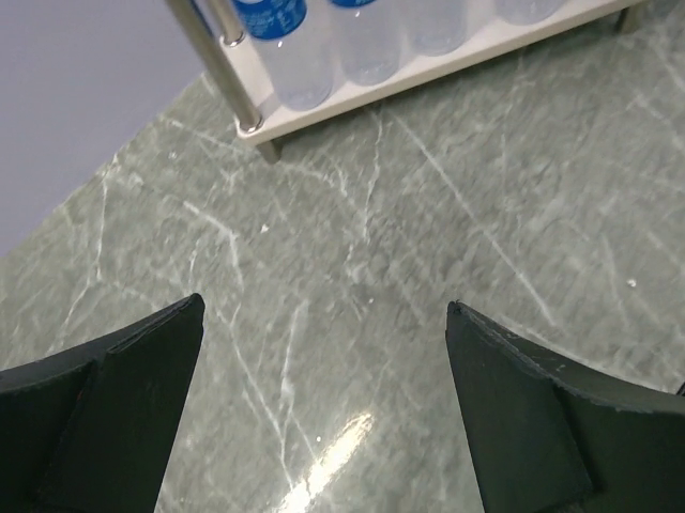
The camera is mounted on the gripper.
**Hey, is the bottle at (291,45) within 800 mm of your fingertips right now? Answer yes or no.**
yes

